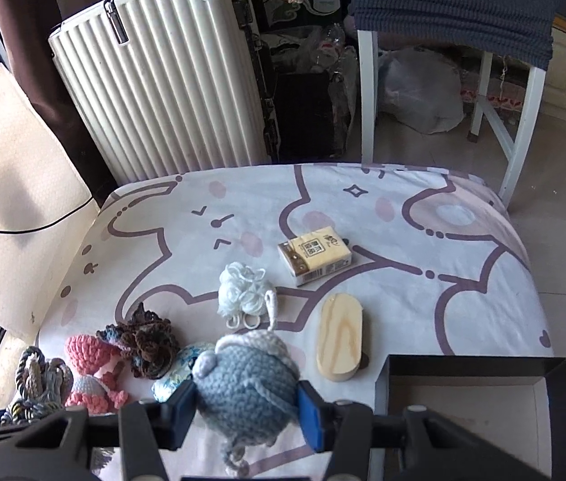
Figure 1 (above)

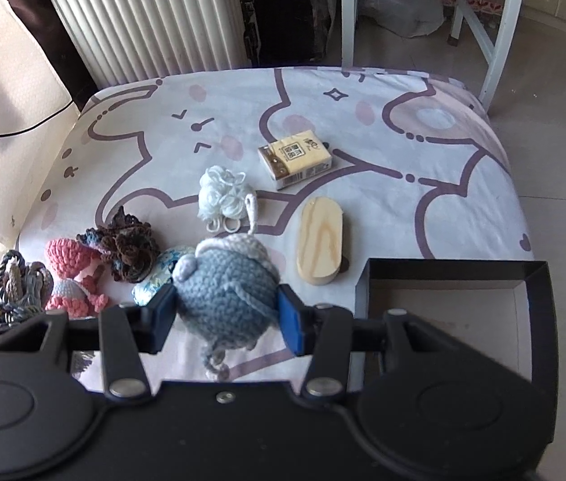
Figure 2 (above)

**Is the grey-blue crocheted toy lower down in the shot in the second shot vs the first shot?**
no

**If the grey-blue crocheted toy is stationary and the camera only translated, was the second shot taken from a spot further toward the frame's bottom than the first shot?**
yes

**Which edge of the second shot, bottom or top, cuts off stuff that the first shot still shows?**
top

